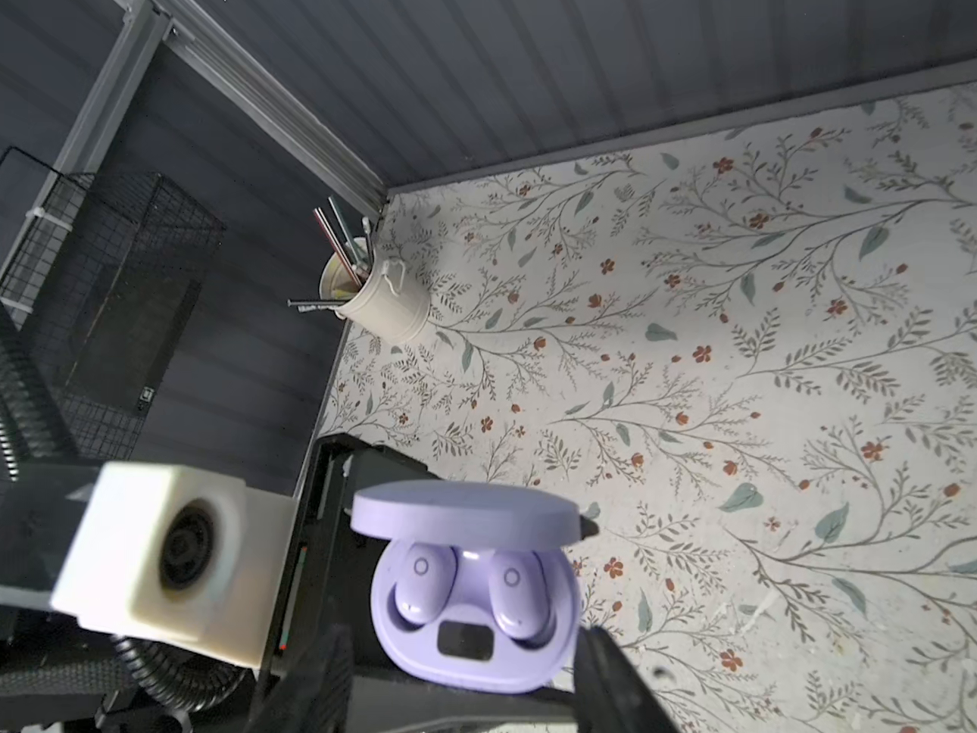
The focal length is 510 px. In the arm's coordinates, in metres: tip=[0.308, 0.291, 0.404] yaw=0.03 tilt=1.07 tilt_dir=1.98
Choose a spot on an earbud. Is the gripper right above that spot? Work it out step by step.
Earbud: at (516, 571)
Where the gripper would land: (561, 657)
Error right in the picture ~ -0.006 m
Error up in the picture ~ 0.018 m
Picture right, in the arm's axes = (cos(yaw), sin(yaw)) = (cos(0.03), sin(0.03)) = (1.000, 0.030)
Picture up, in the arm's axes = (-sin(yaw), cos(yaw)) = (-0.030, 1.000)
Move = error right * picture right + error up * picture up = -0.006 * (1.000, 0.030) + 0.018 * (-0.030, 1.000) = (-0.007, 0.018) m
New position = tip + move = (0.308, 0.291) + (-0.007, 0.018) = (0.301, 0.309) m
Distance to move = sqrt((-0.007)**2 + 0.018**2) = 0.019 m
Lined up (within 0.02 m)? 0.019 < 0.02, so yes
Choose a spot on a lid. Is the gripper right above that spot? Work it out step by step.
Lid: at (466, 514)
Where the gripper would land: (561, 657)
Error right in the picture ~ -0.006 m
Error up in the picture ~ 0.027 m
Picture right, in the arm's axes = (cos(yaw), sin(yaw)) = (cos(0.03), sin(0.03)) = (1.000, 0.030)
Picture up, in the arm's axes = (-sin(yaw), cos(yaw)) = (-0.030, 1.000)
Move = error right * picture right + error up * picture up = -0.006 * (1.000, 0.030) + 0.027 * (-0.030, 1.000) = (-0.007, 0.027) m
New position = tip + move = (0.308, 0.291) + (-0.007, 0.027) = (0.301, 0.318) m
Distance to move = sqrt((-0.007)**2 + 0.027**2) = 0.028 m
Lined up (within 0.02 m)? 0.028 >= 0.02, so no
